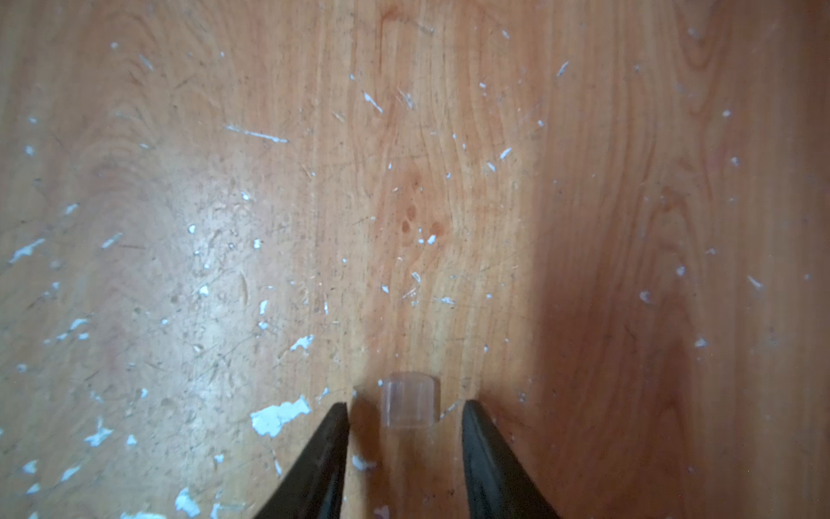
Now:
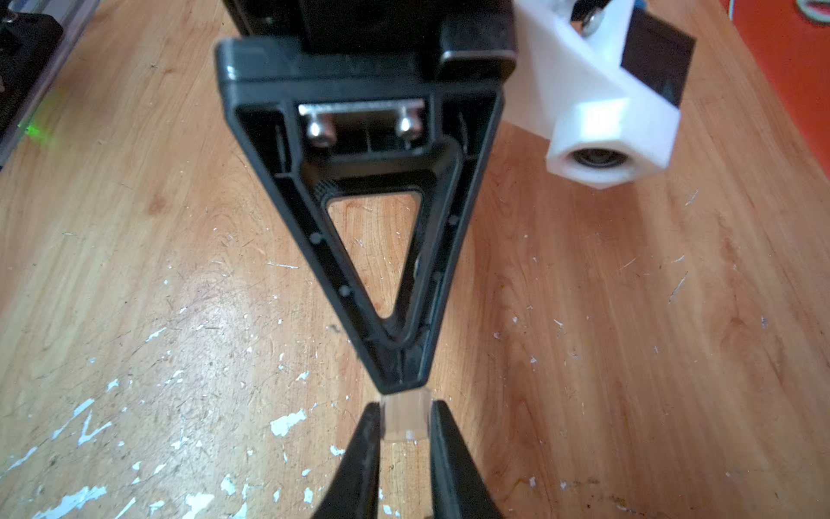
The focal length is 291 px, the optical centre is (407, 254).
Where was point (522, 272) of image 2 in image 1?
[707, 184]
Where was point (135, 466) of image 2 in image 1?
[28, 467]
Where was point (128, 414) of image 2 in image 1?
[1, 386]
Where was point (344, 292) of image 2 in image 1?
moved
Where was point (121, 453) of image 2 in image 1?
[1, 447]
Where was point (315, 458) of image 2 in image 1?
hidden
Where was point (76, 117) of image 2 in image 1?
out of view
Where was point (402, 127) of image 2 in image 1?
moved
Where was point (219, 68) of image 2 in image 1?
moved
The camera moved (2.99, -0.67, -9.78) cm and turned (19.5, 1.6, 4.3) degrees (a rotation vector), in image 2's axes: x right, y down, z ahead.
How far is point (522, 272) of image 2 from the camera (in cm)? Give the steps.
Same point in image 1: (707, 184)
Lens distortion: small
With the camera's turn undone = (707, 184) rotated by (-19.5, -1.6, -4.3) degrees = (679, 264)
Shift in x = 679 - 522 = 157 px
Pixels from centre = 679 - 407 = 272 px
Depth = (focal length * move right - pixels from centre * move ahead) / shift = (291 * 2.99 - 272 * (-9.78)) / 157 = (870.09 - (-2660.16)) / 157 = 3530.25 / 157 = 22.5 cm
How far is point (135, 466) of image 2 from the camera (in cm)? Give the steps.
Same point in image 1: (28, 467)
Lens distortion: small, but non-square pixels can throw off triangulation
Estimated depth ≈ 16.2 cm
